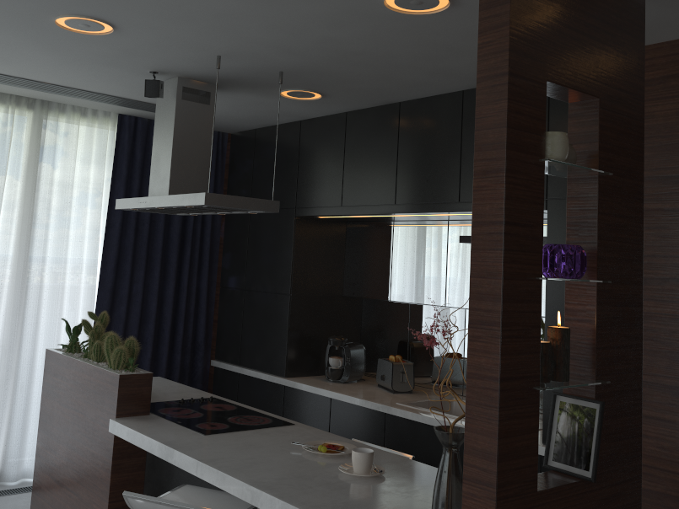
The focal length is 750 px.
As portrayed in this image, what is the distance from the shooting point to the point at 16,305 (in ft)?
16.4

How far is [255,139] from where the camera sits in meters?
5.64

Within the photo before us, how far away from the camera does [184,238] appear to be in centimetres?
579

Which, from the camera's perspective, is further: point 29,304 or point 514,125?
point 29,304

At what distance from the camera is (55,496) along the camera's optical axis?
164 inches

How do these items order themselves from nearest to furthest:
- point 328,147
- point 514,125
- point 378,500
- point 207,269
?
point 514,125, point 378,500, point 328,147, point 207,269

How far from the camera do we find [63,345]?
4278mm

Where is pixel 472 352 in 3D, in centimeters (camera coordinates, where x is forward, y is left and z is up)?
(202, -35, -26)

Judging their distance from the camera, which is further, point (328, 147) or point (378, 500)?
point (328, 147)

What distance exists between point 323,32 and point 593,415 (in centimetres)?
190

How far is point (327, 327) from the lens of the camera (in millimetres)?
5416

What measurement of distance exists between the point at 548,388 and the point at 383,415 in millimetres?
2490

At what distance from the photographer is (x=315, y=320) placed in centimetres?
534

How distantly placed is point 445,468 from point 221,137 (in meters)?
3.25

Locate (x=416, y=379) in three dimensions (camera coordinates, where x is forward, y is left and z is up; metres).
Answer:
(5.18, -0.52, -0.84)

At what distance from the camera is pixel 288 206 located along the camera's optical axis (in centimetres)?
526

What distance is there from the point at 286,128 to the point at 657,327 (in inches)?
121

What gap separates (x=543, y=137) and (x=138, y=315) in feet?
13.4

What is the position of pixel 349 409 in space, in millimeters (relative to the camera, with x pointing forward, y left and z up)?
(4668, -62, -942)

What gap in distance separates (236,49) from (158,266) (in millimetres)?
2485

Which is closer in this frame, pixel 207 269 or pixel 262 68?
pixel 262 68

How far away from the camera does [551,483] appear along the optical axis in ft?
7.04

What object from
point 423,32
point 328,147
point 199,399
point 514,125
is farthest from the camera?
point 328,147
